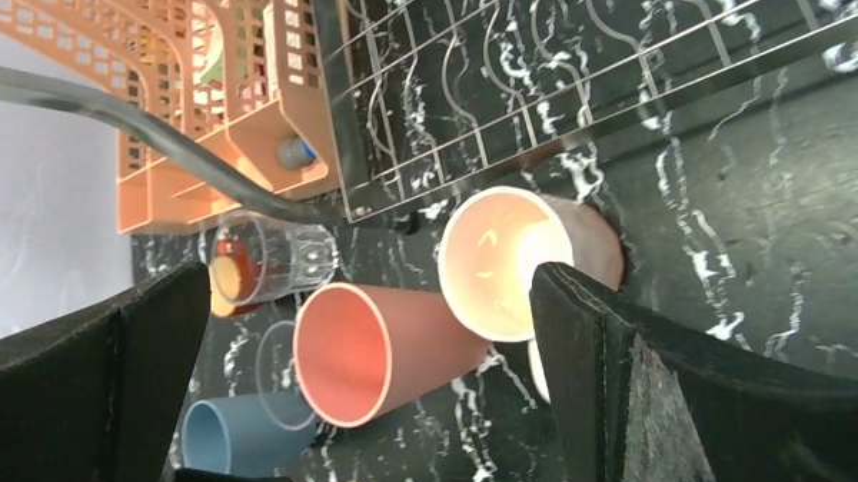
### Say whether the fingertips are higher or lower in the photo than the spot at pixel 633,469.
Higher

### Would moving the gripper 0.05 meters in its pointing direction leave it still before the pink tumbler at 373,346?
Yes

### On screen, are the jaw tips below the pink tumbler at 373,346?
No

